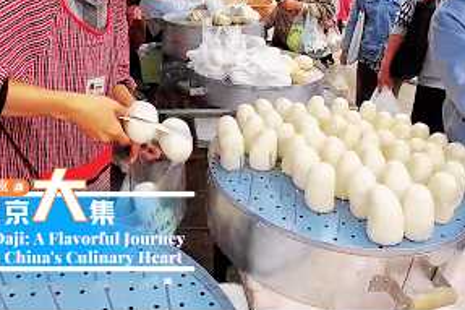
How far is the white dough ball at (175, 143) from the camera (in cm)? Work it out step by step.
Edges: (175, 117), (175, 163)
True span: about 7.9 cm
Apparent span = 163 - 117 = 46 px
Focal length: about 480 px
Distance from the camera = focal length * true span / apparent span = 480 * 7.9 / 46 = 82.4 cm
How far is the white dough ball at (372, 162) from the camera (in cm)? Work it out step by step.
Edges: (361, 148), (384, 168)
True span: about 4.9 cm
Apparent span = sqrt((384 - 361)^2 + (168 - 148)^2) = 30 px
Distance from the camera = focal length * true span / apparent span = 480 * 4.9 / 30 = 78.4 cm
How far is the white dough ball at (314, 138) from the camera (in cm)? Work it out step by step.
Edges: (302, 129), (323, 144)
True span: about 4.6 cm
Apparent span = sqrt((323 - 302)^2 + (144 - 129)^2) = 26 px
Distance from the camera = focal length * true span / apparent span = 480 * 4.6 / 26 = 84.9 cm
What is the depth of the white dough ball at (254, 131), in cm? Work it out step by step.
Edges: (264, 122), (245, 150)
True span: about 6.3 cm
Apparent span = sqrt((264 - 245)^2 + (150 - 122)^2) = 34 px
Distance from the camera = focal length * true span / apparent span = 480 * 6.3 / 34 = 88.9 cm
